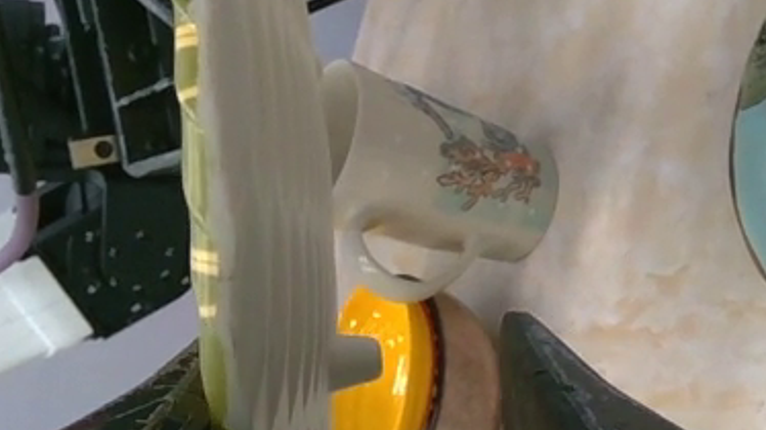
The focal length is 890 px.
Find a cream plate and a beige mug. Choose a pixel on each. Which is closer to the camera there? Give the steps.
Cream plate: at (246, 58), depth ~ 10.8 cm
Beige mug: at (447, 187), depth ~ 47.2 cm
Depths: 10.8 < 47.2
Closer to the camera: cream plate
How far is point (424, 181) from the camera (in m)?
0.462
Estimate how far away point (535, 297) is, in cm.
51.0
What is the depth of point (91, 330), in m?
0.393
